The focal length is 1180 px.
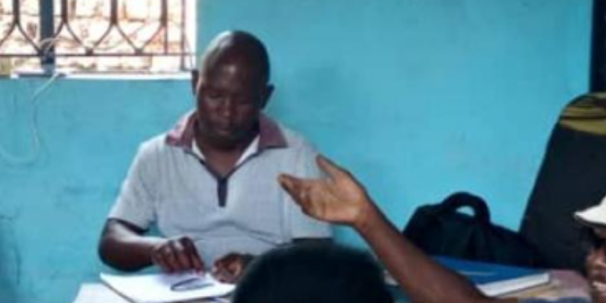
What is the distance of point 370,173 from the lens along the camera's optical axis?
3567mm

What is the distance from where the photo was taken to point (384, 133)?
11.7ft

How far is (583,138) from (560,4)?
2.09 feet

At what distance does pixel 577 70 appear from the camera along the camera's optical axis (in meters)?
3.58

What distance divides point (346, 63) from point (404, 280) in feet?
4.10

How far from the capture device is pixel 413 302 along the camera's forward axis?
2.44m

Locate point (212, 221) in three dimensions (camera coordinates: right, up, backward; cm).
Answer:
(-24, -18, -311)

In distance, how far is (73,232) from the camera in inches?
138

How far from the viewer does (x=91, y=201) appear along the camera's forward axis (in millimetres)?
3498

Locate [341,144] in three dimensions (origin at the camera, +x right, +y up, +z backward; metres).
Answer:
(0.12, 0.02, -3.55)

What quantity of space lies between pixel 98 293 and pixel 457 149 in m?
1.35

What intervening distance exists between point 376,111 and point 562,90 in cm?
56

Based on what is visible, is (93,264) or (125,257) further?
(93,264)

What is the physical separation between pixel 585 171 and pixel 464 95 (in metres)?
0.63

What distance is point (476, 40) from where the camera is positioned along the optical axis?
3551mm

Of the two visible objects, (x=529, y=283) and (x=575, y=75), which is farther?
(x=575, y=75)

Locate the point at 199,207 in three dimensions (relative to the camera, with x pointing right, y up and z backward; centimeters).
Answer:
(-28, -15, -311)

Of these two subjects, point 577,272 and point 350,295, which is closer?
point 350,295

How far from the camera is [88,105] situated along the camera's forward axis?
3454mm

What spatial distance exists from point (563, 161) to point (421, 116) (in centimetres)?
58

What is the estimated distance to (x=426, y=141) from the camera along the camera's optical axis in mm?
3573

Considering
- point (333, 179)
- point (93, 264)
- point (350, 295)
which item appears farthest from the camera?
point (93, 264)

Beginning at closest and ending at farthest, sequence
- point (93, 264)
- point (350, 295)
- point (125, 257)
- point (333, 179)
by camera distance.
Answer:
point (350, 295) → point (333, 179) → point (125, 257) → point (93, 264)
